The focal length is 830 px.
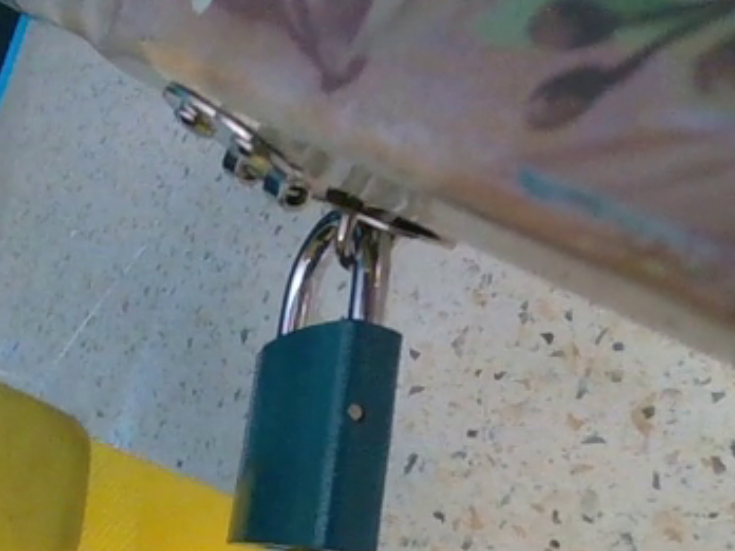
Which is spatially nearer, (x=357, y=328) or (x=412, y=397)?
(x=357, y=328)

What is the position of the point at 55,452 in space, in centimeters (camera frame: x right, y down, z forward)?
(-2.9, 1.6, 7.3)

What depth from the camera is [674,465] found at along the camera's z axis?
0.118 metres

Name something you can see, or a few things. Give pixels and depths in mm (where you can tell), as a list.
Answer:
- small dark blue padlock (324,433): 83 mm
- pink illustrated tin (558,43)

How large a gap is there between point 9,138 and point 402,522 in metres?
0.408

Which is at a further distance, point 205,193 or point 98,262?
point 98,262

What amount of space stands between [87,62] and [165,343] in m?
0.207

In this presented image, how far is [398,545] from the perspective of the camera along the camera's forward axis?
0.495 ft

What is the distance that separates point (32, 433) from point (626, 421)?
8.8cm

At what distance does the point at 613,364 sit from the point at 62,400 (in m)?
0.225

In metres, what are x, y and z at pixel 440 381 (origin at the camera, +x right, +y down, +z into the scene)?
(0.014, 0.020, 0.157)

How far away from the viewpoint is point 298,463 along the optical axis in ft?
0.275

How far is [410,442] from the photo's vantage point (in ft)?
0.517

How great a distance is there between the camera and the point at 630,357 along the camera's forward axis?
130mm

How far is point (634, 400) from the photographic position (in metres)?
0.127

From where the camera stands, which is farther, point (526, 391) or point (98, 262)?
point (98, 262)

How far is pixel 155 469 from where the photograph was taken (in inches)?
4.57

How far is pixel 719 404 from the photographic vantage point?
0.385 ft
